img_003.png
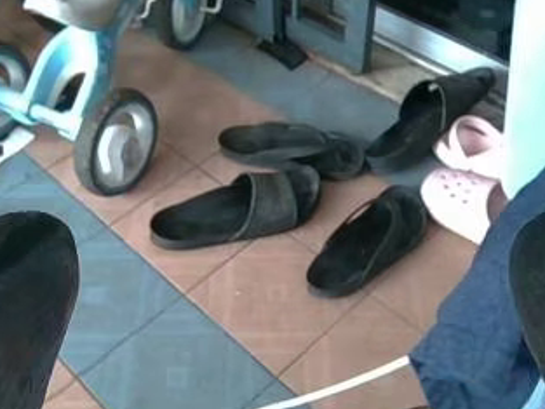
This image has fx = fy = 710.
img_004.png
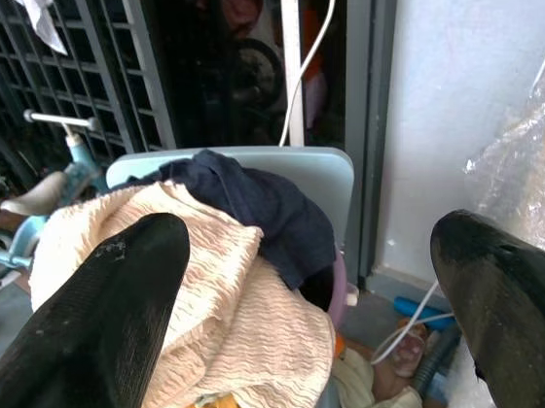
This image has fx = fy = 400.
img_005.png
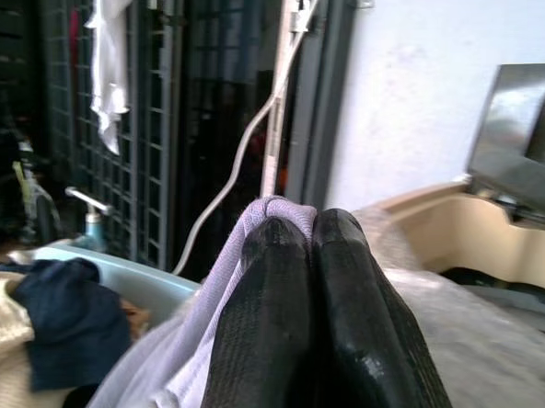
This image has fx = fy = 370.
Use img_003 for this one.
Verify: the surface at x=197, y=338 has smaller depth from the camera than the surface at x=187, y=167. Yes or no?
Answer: Yes
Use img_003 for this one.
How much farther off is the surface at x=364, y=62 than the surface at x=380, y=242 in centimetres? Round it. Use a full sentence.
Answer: How much farther the surface at x=364, y=62 is than the surface at x=380, y=242 from the camera: 26 cm.
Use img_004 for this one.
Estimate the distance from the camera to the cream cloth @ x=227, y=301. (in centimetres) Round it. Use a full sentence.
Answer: The distance from the camera to the cream cloth @ x=227, y=301 is 28 cm.
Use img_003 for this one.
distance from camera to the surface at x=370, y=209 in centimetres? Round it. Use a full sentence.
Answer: The surface at x=370, y=209 sits 105 cm from the camera.
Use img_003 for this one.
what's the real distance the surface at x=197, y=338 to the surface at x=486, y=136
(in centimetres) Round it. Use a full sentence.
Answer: The distance separating the surface at x=197, y=338 and the surface at x=486, y=136 is roughly 57 cm.
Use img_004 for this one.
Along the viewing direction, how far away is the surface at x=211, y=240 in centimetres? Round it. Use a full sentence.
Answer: Measured from the camera, the surface at x=211, y=240 is 33 cm away.
